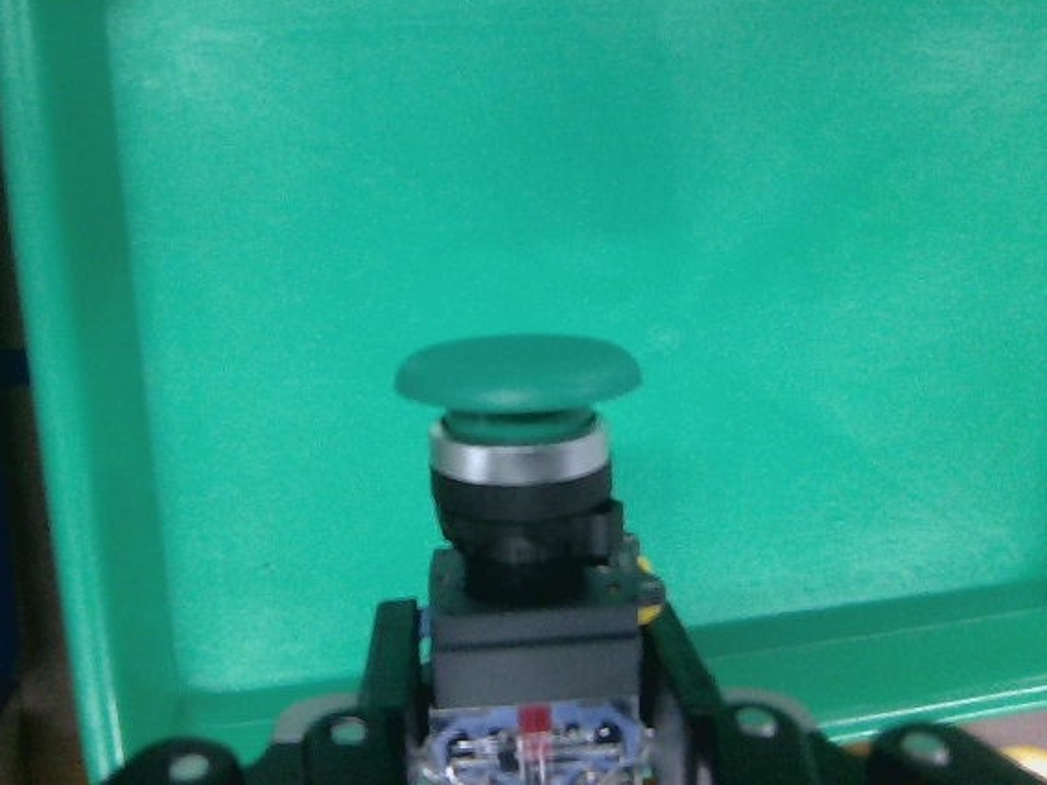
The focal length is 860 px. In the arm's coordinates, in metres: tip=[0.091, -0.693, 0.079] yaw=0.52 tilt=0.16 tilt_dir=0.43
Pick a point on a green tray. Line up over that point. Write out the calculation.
Green tray: at (729, 140)
Where the gripper would land: (524, 651)
Error right in the picture ≈ 0.077 m
Error up in the picture ≈ 0.101 m
Picture right, in the arm's axes = (cos(yaw), sin(yaw)) = (cos(0.52), sin(0.52)) = (0.868, 0.497)
Picture up, in the arm's axes = (-sin(yaw), cos(yaw)) = (-0.497, 0.868)
Move = error right × picture right + error up × picture up = 0.077 × (0.868, 0.497) + 0.101 × (-0.497, 0.868) = (0.017, 0.126) m
Goal = tip + move = (0.091, -0.693) + (0.017, 0.126) = (0.108, -0.567) m
Length of the move = √(0.017² + 0.126²) = 0.127 m
Lined up before the move (within 0.02 m)? 0.127 ≥ 0.02, so no
